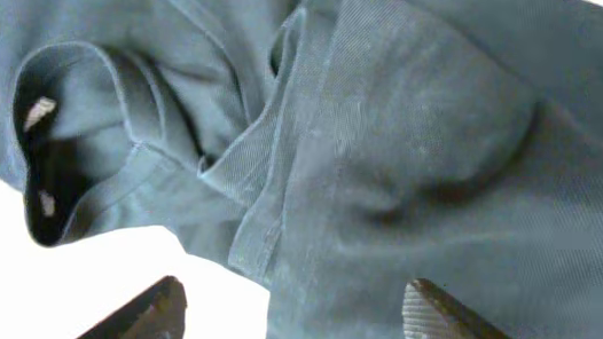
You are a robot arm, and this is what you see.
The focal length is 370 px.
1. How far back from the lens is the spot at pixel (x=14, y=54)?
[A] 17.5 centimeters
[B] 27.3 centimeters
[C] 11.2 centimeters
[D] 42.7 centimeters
[A] 17.5 centimeters
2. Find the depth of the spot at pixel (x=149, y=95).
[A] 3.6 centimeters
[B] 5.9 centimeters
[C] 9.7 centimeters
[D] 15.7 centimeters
[D] 15.7 centimeters
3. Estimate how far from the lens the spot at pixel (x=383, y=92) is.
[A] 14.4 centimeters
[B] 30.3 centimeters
[A] 14.4 centimeters
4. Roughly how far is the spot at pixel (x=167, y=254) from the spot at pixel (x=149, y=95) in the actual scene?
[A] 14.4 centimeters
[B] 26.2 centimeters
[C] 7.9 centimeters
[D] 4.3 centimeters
[A] 14.4 centimeters
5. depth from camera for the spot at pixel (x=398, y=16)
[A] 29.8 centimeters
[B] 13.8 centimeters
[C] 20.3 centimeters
[B] 13.8 centimeters
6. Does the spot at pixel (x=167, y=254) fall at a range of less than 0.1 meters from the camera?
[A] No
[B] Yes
[A] No
